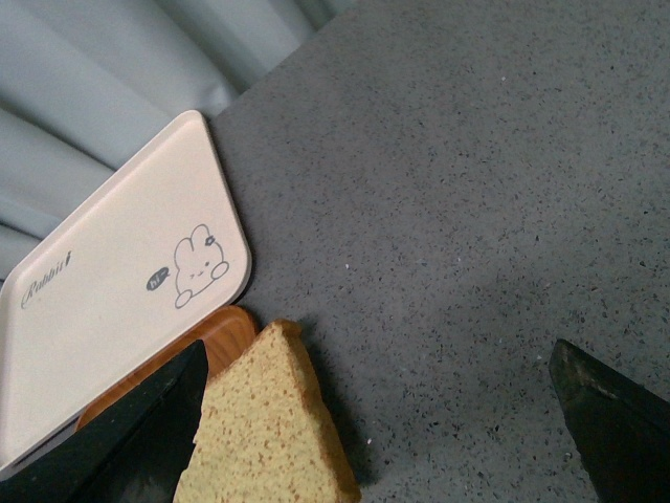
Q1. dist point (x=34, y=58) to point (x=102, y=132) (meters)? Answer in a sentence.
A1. The estimated distance from point (x=102, y=132) to point (x=34, y=58) is 0.096 meters.

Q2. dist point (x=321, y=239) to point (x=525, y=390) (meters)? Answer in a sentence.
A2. The estimated distance from point (x=525, y=390) to point (x=321, y=239) is 0.178 meters.

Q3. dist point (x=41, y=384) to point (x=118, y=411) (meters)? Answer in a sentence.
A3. The estimated distance from point (x=118, y=411) to point (x=41, y=384) is 0.479 meters.

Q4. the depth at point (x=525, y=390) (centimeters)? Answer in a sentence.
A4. Relative to the camera, point (x=525, y=390) sits at a depth of 22.1 centimeters.

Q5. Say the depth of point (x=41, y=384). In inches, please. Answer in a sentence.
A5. The estimated depth of point (x=41, y=384) from the camera is 17.6 inches.

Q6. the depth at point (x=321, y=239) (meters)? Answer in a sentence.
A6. Point (x=321, y=239) appears at a camera distance of 0.330 meters.

